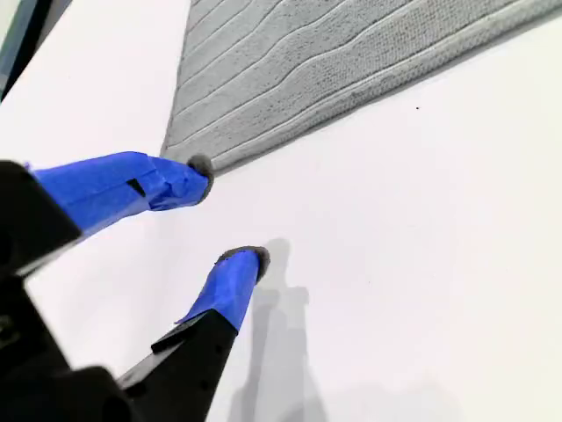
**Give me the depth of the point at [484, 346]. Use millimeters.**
Close to 108 millimeters.

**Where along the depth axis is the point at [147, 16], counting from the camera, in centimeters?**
Somewhere near 33.4 centimeters.

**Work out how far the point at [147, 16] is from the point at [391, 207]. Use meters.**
Estimated: 0.296 meters.

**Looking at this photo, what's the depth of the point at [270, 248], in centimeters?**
I'd estimate 17.1 centimeters.

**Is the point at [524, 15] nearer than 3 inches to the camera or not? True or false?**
False

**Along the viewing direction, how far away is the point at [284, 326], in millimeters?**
Depth: 155 millimeters.

